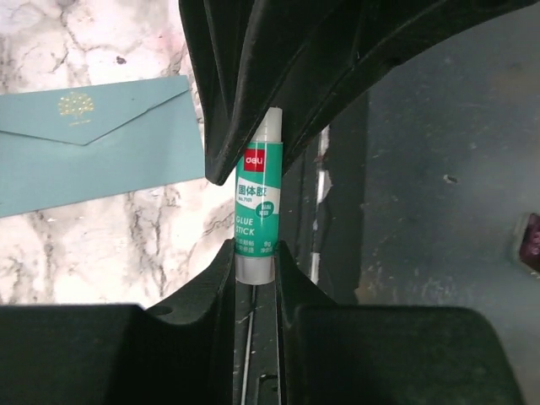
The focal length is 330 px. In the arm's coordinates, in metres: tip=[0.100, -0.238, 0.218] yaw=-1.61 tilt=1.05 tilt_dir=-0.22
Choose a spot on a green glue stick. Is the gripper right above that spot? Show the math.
Green glue stick: at (259, 164)
Spot straight below the gripper: (257, 248)
Error right in the image: about -0.005 m
Error up in the image: about 0.032 m
Image right, in the arm's axes = (cos(yaw), sin(yaw)) = (cos(-1.61), sin(-1.61)) = (-0.039, -0.999)
Image up, in the arm's axes = (-sin(yaw), cos(yaw)) = (0.999, -0.039)
Move = error right * image right + error up * image up = -0.005 * (-0.039, -0.999) + 0.032 * (0.999, -0.039) = (0.032, 0.004) m
New position = tip + move = (0.100, -0.238) + (0.032, 0.004) = (0.132, -0.234) m
Length of the move = sqrt(0.032^2 + 0.004^2) = 0.032 m
Lined up (within 0.02 m)? 0.032 >= 0.02, so no
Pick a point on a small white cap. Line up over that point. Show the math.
Small white cap: at (254, 270)
Spot straight below the gripper: (257, 248)
Error right in the image: about -0.004 m
Error up in the image: about -0.009 m
Image right, in the arm's axes = (cos(yaw), sin(yaw)) = (cos(-1.61), sin(-1.61)) = (-0.039, -0.999)
Image up, in the arm's axes = (-sin(yaw), cos(yaw)) = (0.999, -0.039)
Move = error right * image right + error up * image up = -0.004 * (-0.039, -0.999) + (-0.009) * (0.999, -0.039) = (-0.009, 0.004) m
New position = tip + move = (0.100, -0.238) + (-0.009, 0.004) = (0.091, -0.234) m
Length of the move = sqrt((-0.009)^2 + 0.004^2) = 0.010 m
Lined up before moving (within 0.02 m)? 0.010 < 0.02, so yes
